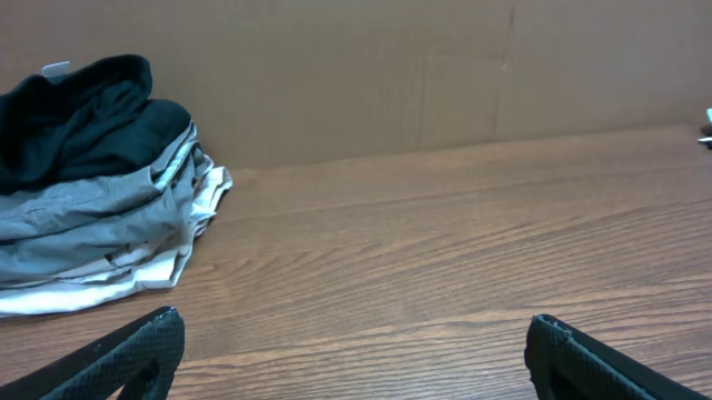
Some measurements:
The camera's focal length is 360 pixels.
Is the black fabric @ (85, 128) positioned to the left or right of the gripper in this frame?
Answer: left
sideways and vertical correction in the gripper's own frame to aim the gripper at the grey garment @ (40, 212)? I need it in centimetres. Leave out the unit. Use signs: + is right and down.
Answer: [-28.4, 7.9]
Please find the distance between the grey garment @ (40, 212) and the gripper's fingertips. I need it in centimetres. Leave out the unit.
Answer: 36.3
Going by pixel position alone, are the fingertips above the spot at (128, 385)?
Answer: yes
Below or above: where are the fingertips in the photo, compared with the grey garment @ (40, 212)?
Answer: below
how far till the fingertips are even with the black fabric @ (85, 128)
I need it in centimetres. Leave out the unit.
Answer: 30.4
